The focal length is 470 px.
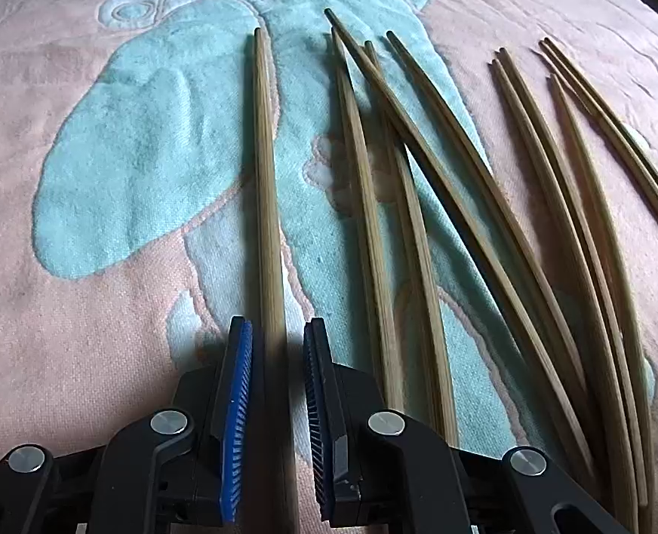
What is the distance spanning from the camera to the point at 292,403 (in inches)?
4.82

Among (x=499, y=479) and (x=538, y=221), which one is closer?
(x=499, y=479)

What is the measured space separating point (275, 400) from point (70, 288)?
2.86 inches

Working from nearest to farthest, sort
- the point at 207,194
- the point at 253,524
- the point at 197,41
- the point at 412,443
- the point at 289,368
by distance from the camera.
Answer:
1. the point at 412,443
2. the point at 253,524
3. the point at 289,368
4. the point at 207,194
5. the point at 197,41

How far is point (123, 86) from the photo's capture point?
18.6 cm

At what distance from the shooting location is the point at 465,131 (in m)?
0.185

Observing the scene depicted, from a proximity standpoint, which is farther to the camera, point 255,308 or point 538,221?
point 538,221

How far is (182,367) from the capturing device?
0.123 m

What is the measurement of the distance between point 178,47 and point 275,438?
0.189m

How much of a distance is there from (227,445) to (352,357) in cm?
6.3

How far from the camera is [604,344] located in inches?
5.31

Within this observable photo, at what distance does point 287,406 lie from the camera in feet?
0.398

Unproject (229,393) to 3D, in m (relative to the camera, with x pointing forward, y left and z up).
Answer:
(0.086, 0.019, -0.025)

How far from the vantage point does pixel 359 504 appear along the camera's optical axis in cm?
6.7

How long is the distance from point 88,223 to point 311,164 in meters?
0.085

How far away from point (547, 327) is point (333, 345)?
0.072 m

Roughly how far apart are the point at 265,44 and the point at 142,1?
0.328ft

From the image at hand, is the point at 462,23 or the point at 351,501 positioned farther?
the point at 462,23

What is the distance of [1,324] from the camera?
0.389 ft

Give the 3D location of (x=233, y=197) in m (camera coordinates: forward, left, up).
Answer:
(0.159, 0.033, 0.024)

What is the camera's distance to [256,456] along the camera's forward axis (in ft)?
0.372

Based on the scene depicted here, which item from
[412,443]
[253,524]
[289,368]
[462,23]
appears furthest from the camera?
[462,23]

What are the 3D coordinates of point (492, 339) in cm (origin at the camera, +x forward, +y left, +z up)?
(14.1, -5.2, -2.4)
